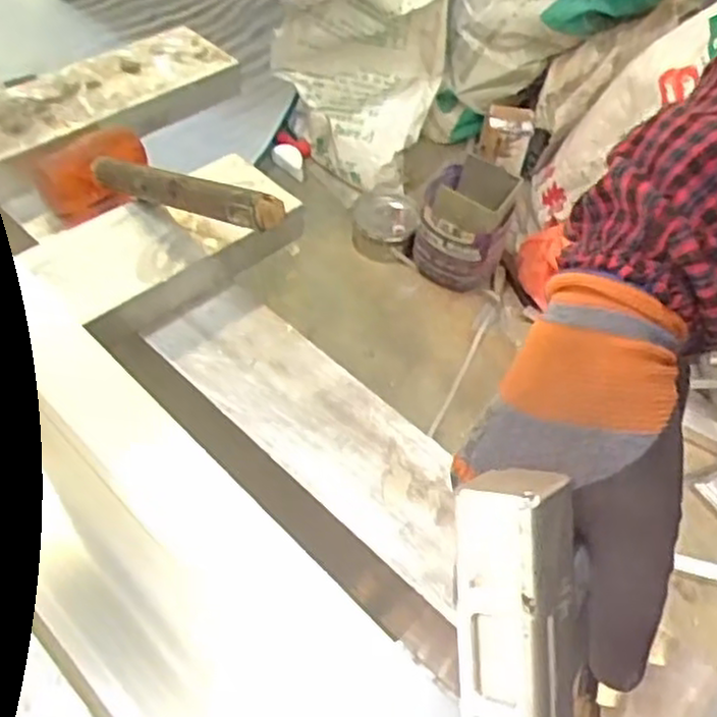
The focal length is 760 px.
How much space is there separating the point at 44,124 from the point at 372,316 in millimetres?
945

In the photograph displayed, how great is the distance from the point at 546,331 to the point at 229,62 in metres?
0.626

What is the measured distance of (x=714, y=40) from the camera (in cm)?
143.5

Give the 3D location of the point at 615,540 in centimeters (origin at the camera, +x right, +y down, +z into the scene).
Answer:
(9.9, 7.0, 29.4)

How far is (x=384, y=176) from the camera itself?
1.834 metres

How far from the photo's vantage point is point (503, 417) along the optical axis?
1.040ft

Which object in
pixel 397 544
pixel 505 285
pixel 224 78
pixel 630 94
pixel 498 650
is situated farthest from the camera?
pixel 505 285

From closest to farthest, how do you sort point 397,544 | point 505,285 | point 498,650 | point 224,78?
1. point 498,650
2. point 397,544
3. point 224,78
4. point 505,285

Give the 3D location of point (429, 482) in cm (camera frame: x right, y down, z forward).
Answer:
(5.2, 9.2, 56.5)

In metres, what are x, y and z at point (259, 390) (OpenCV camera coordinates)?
(-0.079, 0.025, 0.605)

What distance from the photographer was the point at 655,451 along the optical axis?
0.960ft

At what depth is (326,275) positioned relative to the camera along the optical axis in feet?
5.633

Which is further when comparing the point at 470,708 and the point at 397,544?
the point at 397,544

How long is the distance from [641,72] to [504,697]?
1.520m

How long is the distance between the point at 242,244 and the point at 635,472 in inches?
17.62

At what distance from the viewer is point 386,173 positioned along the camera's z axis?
1833mm

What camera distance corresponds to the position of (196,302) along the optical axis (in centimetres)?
66.8

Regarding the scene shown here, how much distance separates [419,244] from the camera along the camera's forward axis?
1670 mm

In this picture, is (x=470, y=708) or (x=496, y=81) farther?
(x=496, y=81)

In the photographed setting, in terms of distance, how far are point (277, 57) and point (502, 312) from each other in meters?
0.787

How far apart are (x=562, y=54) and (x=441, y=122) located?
0.354 m

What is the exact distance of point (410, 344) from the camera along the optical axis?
5.266ft

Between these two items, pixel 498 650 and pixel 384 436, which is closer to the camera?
pixel 498 650
